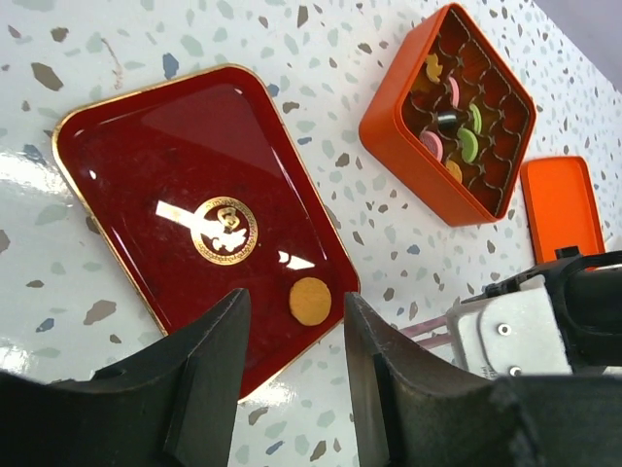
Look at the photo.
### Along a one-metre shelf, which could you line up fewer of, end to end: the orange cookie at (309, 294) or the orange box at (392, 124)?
The orange box.

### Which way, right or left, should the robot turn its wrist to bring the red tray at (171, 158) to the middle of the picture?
Left.

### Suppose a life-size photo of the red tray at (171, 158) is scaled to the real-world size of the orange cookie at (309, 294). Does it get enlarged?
No.

